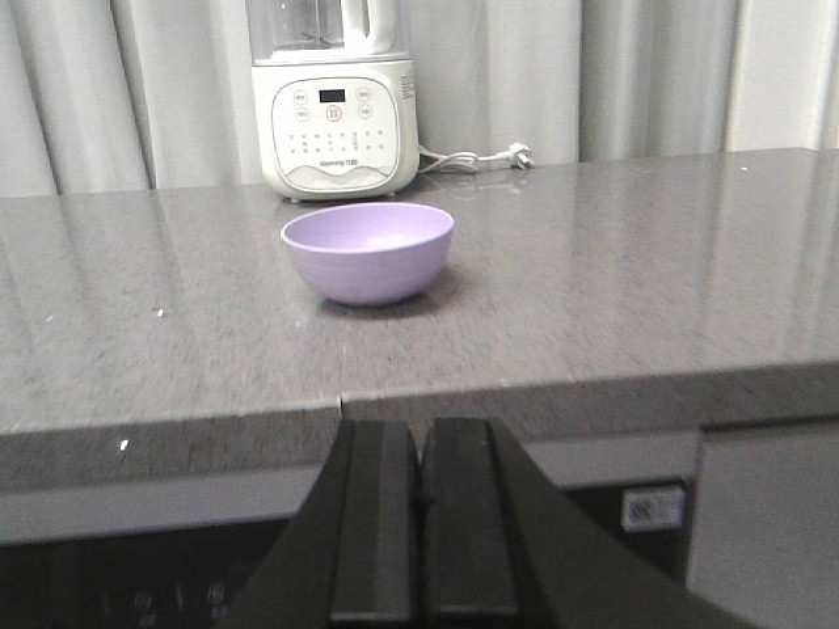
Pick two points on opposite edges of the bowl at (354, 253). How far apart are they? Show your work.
Actual size ≈ 11.5 cm
Edges: (289, 253), (446, 253)
Apparent size = 446 − 289 = 157 px
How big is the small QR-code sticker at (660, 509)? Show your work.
Actual size ≈ 4.2 cm
Edges: (622, 509), (683, 509)
Apparent size = 683 − 622 = 61 px
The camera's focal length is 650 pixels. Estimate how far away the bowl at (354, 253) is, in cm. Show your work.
Depth = focal length × actual size / apparent size = 650 × 11.5 / 157 = 47.6 cm
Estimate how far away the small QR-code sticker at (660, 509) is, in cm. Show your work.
Depth = focal length × actual size / apparent size = 650 × 4.2 / 61 = 44.8 cm
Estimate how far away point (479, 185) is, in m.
0.88
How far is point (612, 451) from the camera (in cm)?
41.6
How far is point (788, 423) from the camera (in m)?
0.42
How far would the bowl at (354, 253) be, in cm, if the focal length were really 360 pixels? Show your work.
Depth = focal length × actual size / apparent size = 360 × 11.5 / 157 = 26.4 cm
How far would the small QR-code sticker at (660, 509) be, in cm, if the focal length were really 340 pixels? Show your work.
Depth = focal length × actual size / apparent size = 340 × 4.2 / 61 = 23.4 cm
